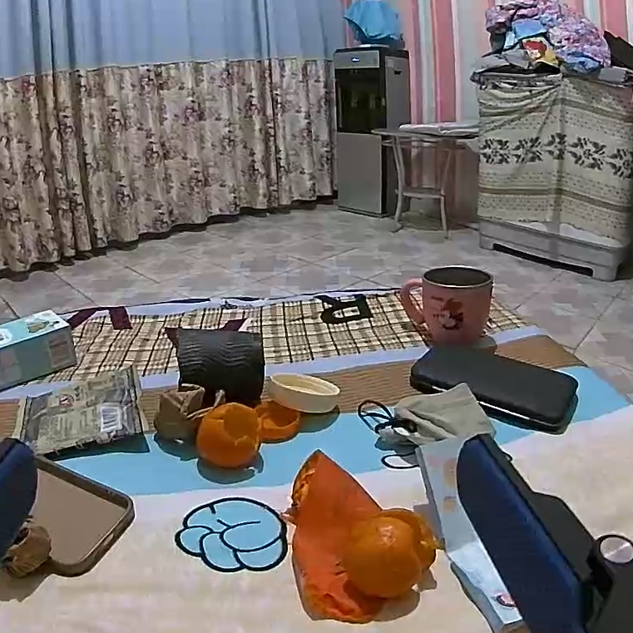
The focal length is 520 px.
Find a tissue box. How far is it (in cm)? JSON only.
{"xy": [24, 349], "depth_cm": 50.0}
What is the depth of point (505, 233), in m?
2.221
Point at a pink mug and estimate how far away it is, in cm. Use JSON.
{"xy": [458, 293], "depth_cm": 48.9}
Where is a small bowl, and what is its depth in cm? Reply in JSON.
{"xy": [315, 398], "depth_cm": 41.1}
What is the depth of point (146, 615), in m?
0.248
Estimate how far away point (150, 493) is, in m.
0.349
